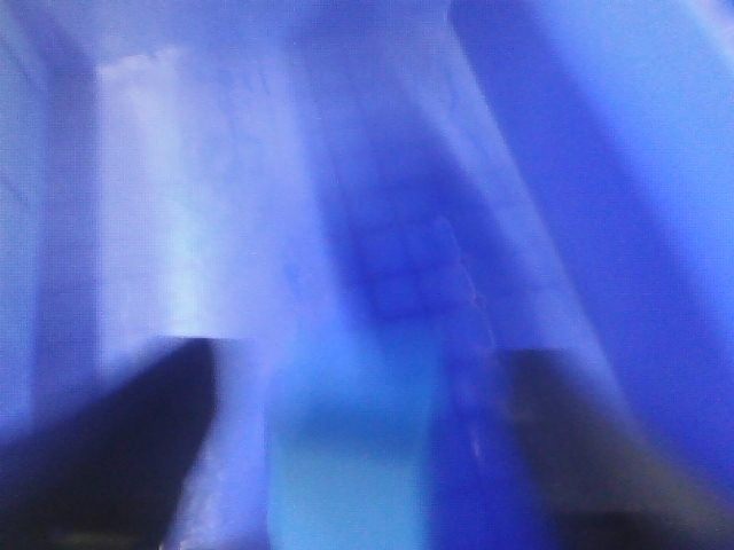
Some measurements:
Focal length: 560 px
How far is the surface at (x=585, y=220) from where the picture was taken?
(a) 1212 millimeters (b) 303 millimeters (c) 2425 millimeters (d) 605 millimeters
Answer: b
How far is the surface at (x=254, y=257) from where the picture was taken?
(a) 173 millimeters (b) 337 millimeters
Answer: b
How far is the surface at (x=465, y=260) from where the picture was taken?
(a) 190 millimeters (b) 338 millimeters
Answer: b
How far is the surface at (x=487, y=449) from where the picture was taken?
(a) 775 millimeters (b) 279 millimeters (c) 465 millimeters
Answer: b
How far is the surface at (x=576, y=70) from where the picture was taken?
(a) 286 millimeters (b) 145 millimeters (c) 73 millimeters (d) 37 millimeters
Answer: a
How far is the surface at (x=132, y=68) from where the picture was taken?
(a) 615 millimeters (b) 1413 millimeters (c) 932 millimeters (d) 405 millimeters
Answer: d
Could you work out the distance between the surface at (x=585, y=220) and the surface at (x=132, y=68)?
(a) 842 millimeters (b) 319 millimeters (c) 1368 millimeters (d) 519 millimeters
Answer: b
